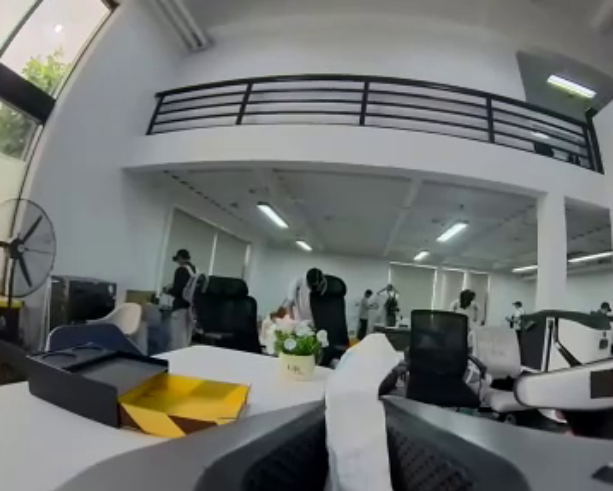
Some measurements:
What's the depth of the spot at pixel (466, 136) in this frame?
2.53 meters
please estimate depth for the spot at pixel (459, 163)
2.29 meters
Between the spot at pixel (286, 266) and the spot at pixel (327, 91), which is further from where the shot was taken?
the spot at pixel (286, 266)
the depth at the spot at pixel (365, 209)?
4.35 meters
